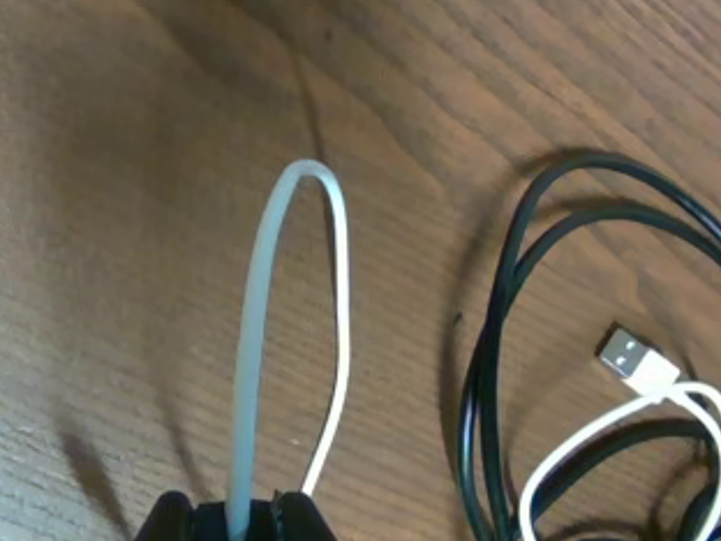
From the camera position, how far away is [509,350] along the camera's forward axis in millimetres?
247

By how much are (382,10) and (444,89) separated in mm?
30

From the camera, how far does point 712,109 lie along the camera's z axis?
0.921 ft

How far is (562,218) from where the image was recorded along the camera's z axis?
25.5 cm

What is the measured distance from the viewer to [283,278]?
0.212m

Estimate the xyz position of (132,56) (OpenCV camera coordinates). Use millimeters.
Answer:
(-60, -56, 190)

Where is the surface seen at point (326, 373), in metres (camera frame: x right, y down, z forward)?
(-0.011, 0.030, 0.219)

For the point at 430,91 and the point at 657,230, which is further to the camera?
the point at 657,230

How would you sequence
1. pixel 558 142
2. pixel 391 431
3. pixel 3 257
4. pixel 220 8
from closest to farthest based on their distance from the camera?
pixel 3 257
pixel 220 8
pixel 391 431
pixel 558 142

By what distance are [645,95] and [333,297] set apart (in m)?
0.130

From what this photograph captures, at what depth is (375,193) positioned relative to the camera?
0.734 ft

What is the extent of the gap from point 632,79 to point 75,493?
0.217 metres

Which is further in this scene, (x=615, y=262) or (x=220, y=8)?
(x=615, y=262)

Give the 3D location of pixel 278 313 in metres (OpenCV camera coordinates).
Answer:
(-0.024, 0.012, 0.212)

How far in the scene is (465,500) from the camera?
0.787ft

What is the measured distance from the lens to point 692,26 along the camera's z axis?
0.275 meters

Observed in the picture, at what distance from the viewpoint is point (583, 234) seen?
0.849ft

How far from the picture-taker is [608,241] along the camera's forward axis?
0.263m

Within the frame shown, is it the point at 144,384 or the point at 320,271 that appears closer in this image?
the point at 144,384

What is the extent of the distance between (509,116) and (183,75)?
104 mm

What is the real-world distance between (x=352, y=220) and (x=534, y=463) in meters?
0.102

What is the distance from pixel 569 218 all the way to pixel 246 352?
4.51 inches

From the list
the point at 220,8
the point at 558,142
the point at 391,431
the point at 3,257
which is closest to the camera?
the point at 3,257
